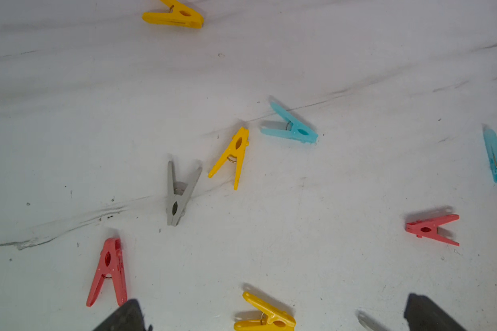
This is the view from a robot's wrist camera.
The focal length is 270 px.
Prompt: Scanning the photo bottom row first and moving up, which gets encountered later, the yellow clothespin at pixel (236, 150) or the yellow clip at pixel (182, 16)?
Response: the yellow clip

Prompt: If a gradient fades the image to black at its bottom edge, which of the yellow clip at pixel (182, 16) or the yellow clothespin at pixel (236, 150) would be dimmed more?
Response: the yellow clothespin

